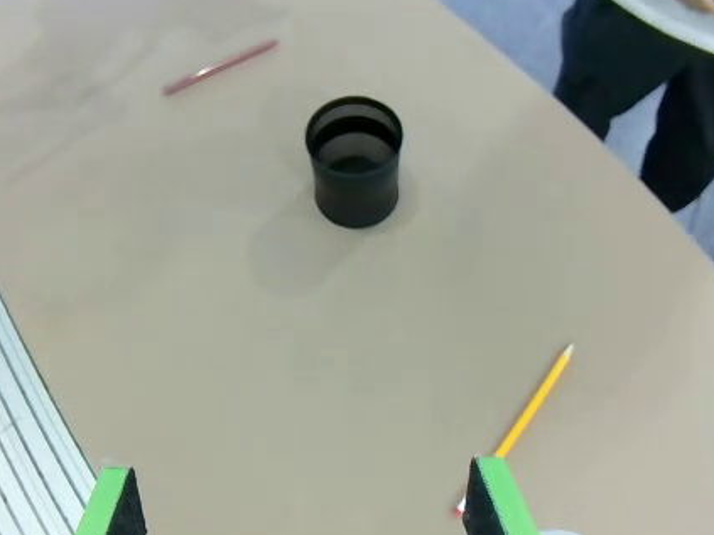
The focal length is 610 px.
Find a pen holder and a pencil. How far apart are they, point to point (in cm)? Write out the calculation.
Pen holder: pixel (355, 135), depth ≈ 55.1 cm
Pencil: pixel (554, 373), depth ≈ 50.7 cm
Difference across the image ≈ 27.7 cm
Depth difference = 55.1 - 50.7 = 4.4 cm
Total distance = √(difference across the image² + depth difference²) = √(27.7² + 4.4²) = 28.0 cm
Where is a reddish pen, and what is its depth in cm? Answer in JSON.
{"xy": [250, 53], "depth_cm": 66.7}
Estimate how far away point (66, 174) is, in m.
0.642
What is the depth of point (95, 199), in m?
0.626
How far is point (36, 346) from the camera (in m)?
0.579
